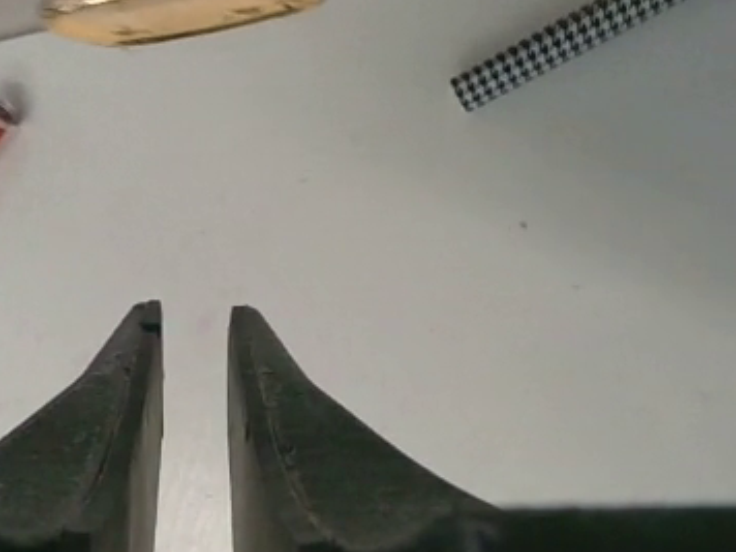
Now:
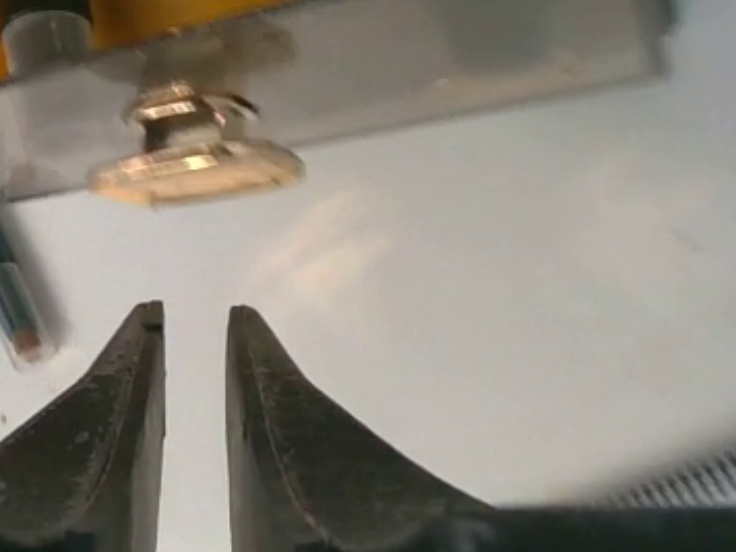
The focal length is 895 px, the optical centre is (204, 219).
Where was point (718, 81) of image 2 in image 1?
out of view
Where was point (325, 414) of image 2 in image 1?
on the gripper
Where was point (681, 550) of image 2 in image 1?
on the gripper
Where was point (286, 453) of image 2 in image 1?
on the gripper
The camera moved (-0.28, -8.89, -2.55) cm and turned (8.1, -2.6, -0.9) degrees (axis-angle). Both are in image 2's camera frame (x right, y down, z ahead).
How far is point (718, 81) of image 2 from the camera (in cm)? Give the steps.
Match in image 1: out of view, so can't triangulate
Estimated depth ~ 22.3 cm
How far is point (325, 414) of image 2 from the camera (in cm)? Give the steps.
Match in image 1: it moves with the camera, so can't triangulate
Estimated depth ~ 9.8 cm
